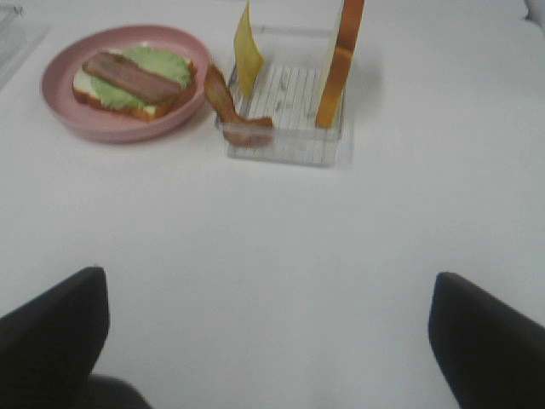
Advance the TCP 200 millimetres along its approach direction: would it remain short of the sandwich seen at x=140, y=81? Return a boolean.

true

by how far is the sandwich seen at x=140, y=81 above or below the gripper axis in the wrist cam image
Reply in plain English.

In the gripper frame, the vertical correction needed to align with the sandwich seen at x=140, y=81 is 11 millimetres up.

Exercise: find the lateral displacement from the fingertips to the sandwich seen at x=140, y=81. Reply in plain English.

In the left-right direction, the sandwich seen at x=140, y=81 is displaced from the claw by 148 millimetres to the left.

